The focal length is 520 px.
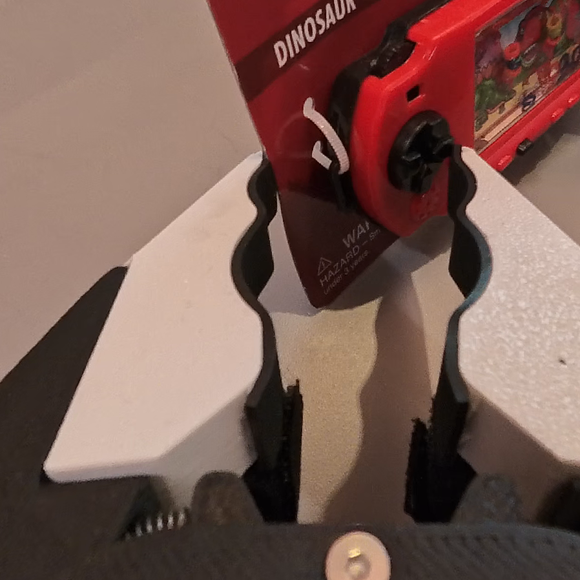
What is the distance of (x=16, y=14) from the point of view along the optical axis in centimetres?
23.0

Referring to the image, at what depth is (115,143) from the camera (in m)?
0.21

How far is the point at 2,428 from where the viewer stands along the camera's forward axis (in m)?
0.07

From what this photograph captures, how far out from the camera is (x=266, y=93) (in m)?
0.11

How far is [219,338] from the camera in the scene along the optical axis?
0.08 metres

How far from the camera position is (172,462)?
0.07 metres

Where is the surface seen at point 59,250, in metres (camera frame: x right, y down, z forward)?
(-0.078, -0.016, 0.193)

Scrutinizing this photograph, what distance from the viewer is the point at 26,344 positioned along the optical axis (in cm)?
18.2

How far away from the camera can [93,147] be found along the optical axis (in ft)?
0.68

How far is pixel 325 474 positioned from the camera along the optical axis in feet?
0.55

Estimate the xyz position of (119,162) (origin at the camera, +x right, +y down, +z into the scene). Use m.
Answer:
(-0.064, -0.051, 0.205)

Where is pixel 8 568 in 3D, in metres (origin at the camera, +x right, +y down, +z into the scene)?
(-0.027, 0.027, 0.062)
